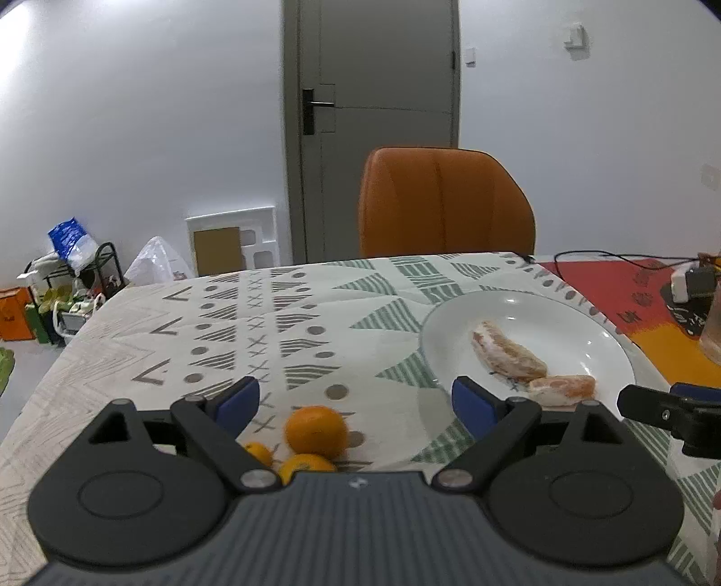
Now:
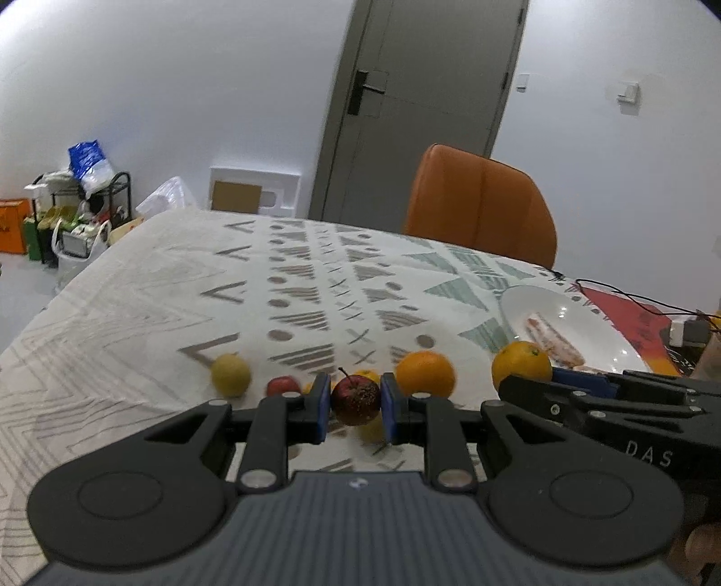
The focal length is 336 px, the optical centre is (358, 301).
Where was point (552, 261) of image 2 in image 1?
[532, 240]
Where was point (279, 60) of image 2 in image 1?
[224, 99]
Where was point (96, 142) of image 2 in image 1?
[73, 220]
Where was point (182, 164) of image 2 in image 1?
[157, 224]
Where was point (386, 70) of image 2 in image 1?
[331, 81]
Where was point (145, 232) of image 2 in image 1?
[97, 321]
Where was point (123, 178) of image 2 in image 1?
[107, 249]
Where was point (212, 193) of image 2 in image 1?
[193, 244]
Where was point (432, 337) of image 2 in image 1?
[345, 385]
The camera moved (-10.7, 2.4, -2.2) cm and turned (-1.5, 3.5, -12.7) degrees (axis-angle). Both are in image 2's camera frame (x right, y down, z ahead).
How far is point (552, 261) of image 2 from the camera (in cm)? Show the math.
Same point in image 1: (532, 240)
Lens distortion: too large to triangulate
Depth ≈ 79.8 cm
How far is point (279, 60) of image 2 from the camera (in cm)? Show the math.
Same point in image 1: (224, 99)
Lens distortion: too large to triangulate
Depth ≈ 121.9 cm
